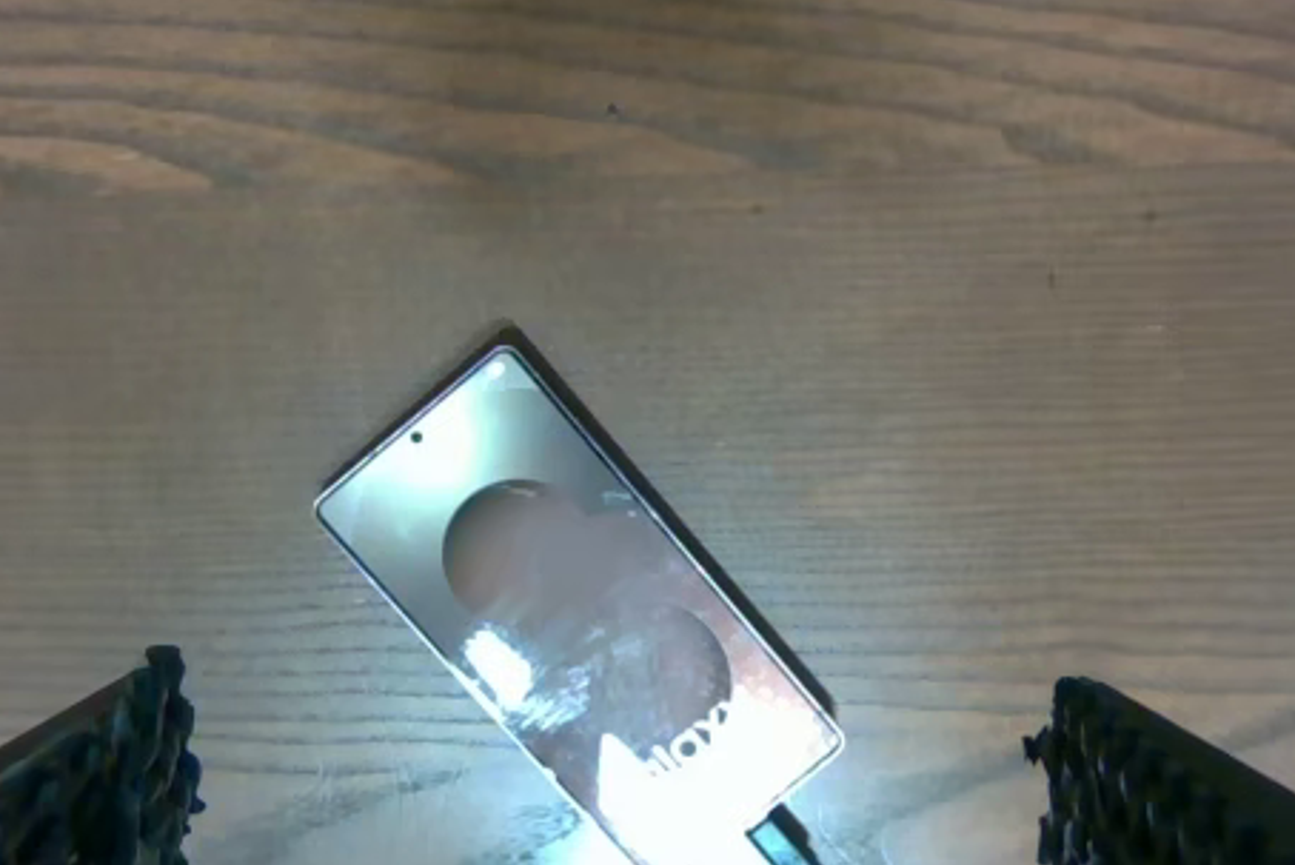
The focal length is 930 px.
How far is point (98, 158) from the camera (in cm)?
26.5
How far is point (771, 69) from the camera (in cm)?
27.9
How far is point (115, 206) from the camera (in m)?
0.267
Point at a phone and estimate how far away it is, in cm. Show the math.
Pixel: (494, 518)
Edges: (408, 414), (760, 819)
Apparent size = √((760 - 408)² + (819 - 414)²) = 537 px
Actual size ≈ 16.3 cm
Depth = focal length × actual size / apparent size = 930 × 16.3 / 537 = 28.2 cm
